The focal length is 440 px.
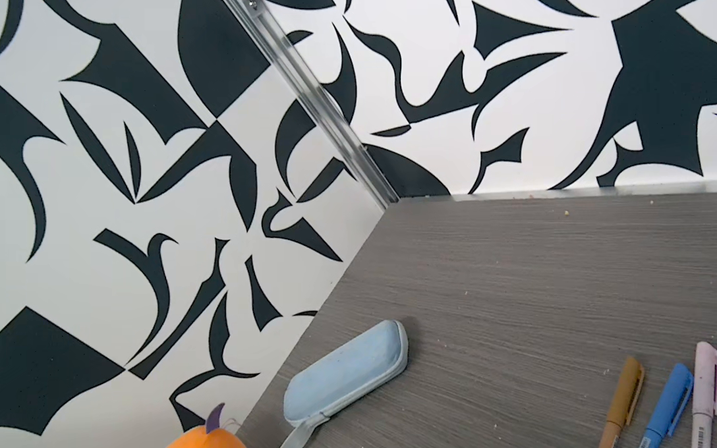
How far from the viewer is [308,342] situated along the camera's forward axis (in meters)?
0.703

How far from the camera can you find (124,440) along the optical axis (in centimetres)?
64.6

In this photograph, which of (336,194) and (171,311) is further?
(336,194)

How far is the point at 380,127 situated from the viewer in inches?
29.73

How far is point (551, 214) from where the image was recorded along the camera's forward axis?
543 millimetres

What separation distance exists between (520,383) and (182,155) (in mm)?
545

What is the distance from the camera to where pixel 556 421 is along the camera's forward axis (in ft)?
1.188

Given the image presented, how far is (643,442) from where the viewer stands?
0.297 meters

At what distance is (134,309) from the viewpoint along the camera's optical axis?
2.145 ft

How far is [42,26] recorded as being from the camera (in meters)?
0.600

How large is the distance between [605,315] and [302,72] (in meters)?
0.584

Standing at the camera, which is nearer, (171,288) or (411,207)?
(171,288)

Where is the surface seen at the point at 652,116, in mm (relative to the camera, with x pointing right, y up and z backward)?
(315, 108, -441)

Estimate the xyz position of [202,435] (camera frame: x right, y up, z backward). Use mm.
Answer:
(-179, -234, -540)

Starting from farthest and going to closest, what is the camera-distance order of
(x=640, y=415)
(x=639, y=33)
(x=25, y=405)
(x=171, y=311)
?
(x=171, y=311) > (x=25, y=405) > (x=639, y=33) > (x=640, y=415)

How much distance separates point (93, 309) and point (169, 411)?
173mm

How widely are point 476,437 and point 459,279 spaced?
21.4 centimetres

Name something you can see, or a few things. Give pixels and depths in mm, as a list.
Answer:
- pale blue pencil case (346, 380): 527 mm
